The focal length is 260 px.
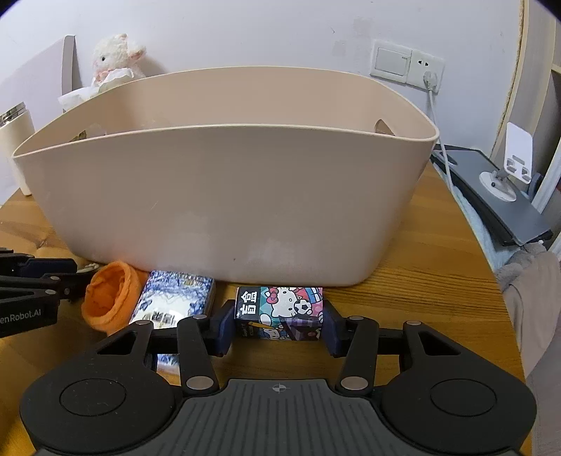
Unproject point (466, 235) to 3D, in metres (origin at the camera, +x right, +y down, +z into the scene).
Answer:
(0.203, -0.011, 0.233)

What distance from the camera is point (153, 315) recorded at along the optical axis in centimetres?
14.0

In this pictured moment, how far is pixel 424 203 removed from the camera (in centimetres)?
26.8

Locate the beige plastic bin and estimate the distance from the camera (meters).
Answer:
(224, 196), 0.115 meters

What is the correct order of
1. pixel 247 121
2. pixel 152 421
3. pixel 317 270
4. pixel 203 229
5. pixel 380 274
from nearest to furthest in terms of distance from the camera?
pixel 152 421, pixel 203 229, pixel 317 270, pixel 380 274, pixel 247 121

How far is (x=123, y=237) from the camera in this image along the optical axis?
0.145 metres

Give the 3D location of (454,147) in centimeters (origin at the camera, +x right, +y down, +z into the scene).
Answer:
(42.7, -24.1, 50.3)

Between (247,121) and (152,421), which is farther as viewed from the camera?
(247,121)

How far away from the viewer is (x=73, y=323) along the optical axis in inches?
5.90

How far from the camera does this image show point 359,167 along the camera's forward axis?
0.331 feet

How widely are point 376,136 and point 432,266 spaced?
0.159m

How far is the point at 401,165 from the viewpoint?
3.96 inches

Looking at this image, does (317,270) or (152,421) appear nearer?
(152,421)

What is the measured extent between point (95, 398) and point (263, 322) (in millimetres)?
91

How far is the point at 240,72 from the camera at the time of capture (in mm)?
238

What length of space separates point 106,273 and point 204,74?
0.755ft

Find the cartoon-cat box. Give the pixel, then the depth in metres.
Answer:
(281,310), 0.130 metres

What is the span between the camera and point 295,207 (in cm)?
11.9

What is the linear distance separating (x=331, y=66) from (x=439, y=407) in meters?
0.607
